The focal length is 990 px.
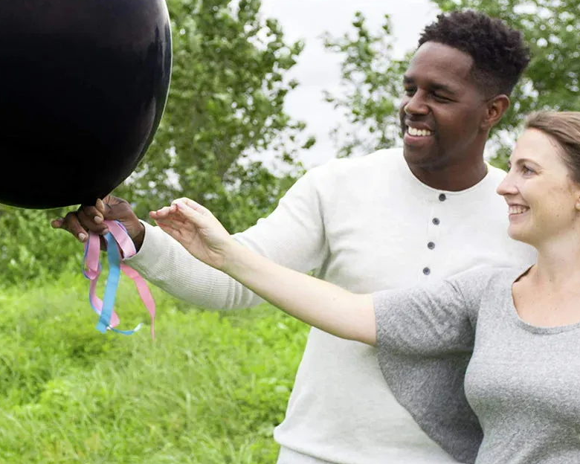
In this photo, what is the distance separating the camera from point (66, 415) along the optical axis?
203 inches

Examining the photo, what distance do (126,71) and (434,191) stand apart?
914mm

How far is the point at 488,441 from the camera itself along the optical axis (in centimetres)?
194

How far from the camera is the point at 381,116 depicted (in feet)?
34.8

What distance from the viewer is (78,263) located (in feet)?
27.3

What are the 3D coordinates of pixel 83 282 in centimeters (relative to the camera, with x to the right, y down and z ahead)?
(-164, 40, 783)

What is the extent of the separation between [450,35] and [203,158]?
20.4 ft

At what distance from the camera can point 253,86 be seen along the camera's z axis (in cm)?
782

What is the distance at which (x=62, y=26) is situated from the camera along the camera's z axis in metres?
1.39

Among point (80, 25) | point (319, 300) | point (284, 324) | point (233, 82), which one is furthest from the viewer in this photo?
point (233, 82)

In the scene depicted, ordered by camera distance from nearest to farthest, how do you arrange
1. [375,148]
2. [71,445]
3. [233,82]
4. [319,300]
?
1. [319,300]
2. [71,445]
3. [233,82]
4. [375,148]

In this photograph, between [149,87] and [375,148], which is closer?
[149,87]

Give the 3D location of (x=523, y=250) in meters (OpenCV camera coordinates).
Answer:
(0.51, 0.04, 2.16)

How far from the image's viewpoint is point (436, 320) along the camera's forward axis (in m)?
2.03

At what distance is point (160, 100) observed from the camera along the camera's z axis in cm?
164

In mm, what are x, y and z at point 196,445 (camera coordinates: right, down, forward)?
(-446, 1018, 4719)

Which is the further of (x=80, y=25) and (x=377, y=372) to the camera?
(x=377, y=372)

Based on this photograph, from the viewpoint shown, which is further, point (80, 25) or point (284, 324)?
point (284, 324)

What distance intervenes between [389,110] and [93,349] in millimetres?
5058

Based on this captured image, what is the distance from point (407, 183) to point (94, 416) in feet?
11.2

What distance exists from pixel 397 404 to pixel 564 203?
540 millimetres

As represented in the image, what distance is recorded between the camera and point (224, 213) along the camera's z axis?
7.95 m

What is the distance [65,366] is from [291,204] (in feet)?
13.2
